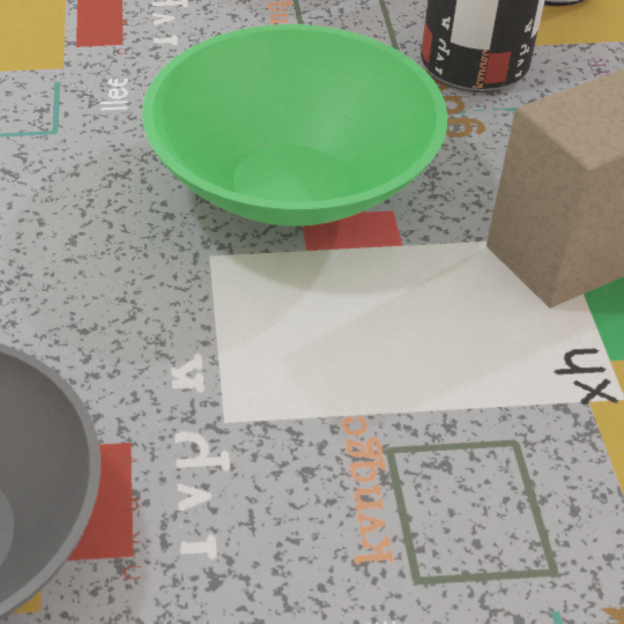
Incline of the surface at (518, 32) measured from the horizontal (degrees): 90°
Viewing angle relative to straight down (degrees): 44°
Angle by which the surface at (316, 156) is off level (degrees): 0°
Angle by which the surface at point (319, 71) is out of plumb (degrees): 39°
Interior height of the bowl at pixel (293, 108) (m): 0.038 m
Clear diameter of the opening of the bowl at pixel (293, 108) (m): 0.116 m
